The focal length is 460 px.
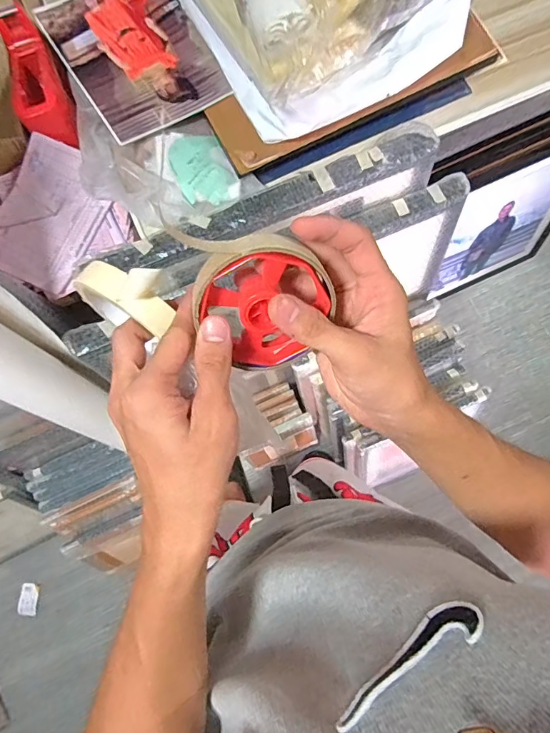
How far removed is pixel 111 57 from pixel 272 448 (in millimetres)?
956

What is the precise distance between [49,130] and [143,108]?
0.456 ft

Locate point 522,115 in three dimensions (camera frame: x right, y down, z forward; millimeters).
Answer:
(538, -545, 972)

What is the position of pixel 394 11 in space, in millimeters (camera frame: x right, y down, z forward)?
(149, -442, 554)

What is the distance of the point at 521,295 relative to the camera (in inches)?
56.68

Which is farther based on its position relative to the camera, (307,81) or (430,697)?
(307,81)

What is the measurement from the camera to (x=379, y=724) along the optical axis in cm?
18.5

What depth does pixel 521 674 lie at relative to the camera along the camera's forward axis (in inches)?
7.02

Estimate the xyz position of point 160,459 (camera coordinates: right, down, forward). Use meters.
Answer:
(-0.060, 0.048, 0.242)

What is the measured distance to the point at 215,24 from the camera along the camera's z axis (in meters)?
0.590

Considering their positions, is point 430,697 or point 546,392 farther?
point 546,392

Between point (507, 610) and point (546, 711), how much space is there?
0.050m

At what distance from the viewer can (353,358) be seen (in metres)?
0.249

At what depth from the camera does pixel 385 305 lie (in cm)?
26.1

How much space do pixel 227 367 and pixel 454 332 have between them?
890 mm

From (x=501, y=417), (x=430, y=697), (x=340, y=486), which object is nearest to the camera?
(x=430, y=697)

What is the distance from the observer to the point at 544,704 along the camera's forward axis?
165 millimetres

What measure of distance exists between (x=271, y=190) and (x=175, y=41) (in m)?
0.273

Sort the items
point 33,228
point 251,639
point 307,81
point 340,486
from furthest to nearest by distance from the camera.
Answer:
point 33,228 > point 340,486 > point 307,81 > point 251,639

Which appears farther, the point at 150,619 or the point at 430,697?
the point at 150,619

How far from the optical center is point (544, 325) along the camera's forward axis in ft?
4.712

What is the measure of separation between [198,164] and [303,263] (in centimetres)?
47.6

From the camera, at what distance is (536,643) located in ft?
0.617
